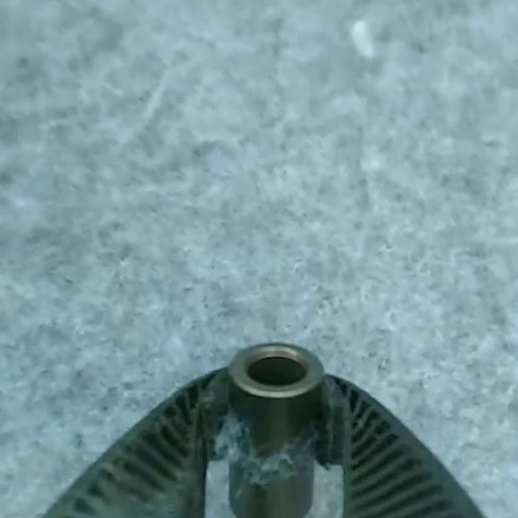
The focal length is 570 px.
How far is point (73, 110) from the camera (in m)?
0.150
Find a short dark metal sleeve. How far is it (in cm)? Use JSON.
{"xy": [269, 421], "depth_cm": 10.8}
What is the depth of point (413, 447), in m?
0.101
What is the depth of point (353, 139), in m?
0.142
